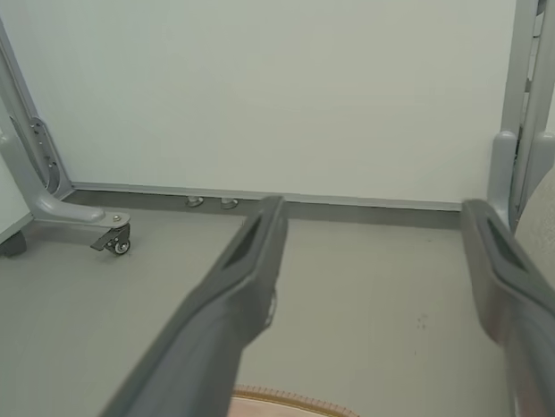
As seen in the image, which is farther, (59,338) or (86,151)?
(86,151)

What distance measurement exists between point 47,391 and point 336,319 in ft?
1.47

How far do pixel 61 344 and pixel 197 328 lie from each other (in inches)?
32.73

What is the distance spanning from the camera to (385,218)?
948mm

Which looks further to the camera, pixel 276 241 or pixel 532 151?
pixel 532 151

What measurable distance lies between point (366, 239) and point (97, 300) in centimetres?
51.8

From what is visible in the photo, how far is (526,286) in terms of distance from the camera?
76mm

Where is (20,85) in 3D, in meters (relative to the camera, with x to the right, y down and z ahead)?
(-0.525, -0.256, 0.981)

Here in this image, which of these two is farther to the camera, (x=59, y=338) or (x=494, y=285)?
(x=59, y=338)

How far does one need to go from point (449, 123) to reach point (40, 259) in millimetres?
880

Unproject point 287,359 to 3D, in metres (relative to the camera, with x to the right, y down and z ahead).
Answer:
(0.018, 0.230, 0.700)

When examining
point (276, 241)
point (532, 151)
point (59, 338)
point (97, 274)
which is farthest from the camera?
point (97, 274)

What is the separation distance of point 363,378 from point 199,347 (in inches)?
24.73

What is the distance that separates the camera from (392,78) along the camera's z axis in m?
0.73

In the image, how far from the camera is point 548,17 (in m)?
0.60

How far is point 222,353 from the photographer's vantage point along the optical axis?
0.08 meters

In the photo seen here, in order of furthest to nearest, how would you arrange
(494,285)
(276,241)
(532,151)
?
(532,151) > (276,241) > (494,285)

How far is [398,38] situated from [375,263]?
0.42 meters

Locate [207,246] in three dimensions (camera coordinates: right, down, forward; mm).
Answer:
(-141, 78, 967)

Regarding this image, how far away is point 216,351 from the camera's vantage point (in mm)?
78

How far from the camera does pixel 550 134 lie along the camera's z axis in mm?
684

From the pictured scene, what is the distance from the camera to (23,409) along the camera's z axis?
719 mm

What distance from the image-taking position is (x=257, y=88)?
827 millimetres
